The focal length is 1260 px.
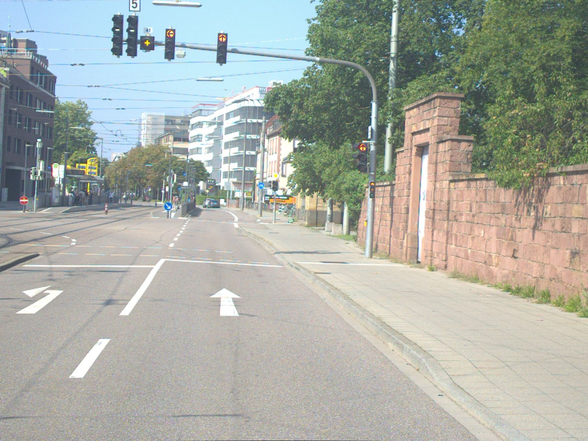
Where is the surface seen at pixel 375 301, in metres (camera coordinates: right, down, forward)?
(1.16, 1.15, 18.04)

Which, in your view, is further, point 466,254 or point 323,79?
point 323,79

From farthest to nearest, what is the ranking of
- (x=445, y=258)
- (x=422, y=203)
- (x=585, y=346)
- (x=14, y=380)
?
(x=422, y=203), (x=445, y=258), (x=585, y=346), (x=14, y=380)

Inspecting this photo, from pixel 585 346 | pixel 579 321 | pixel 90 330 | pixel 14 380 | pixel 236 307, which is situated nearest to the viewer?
pixel 14 380

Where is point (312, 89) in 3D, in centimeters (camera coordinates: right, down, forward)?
(69, -471, 4549)

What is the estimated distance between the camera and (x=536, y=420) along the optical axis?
8819 millimetres

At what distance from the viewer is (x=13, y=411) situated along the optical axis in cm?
907

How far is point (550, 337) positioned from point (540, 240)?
5.80m

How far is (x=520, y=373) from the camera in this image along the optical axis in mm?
10908

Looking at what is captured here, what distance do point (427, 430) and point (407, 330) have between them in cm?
554

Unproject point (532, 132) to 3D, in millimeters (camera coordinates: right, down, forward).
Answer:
(3653, -1344, 19331)

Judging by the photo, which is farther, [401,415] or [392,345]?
[392,345]

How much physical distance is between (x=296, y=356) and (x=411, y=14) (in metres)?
31.1

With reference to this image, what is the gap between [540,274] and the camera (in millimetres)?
19482

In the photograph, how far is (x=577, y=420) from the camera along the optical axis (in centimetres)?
892

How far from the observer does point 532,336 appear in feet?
45.0

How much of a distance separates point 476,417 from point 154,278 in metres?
14.5

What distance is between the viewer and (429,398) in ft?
32.5

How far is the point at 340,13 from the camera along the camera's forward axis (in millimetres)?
48530

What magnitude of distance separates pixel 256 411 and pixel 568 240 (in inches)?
385

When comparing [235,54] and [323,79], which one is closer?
[235,54]

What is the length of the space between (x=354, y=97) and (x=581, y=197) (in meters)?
25.8

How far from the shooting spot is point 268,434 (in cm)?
834
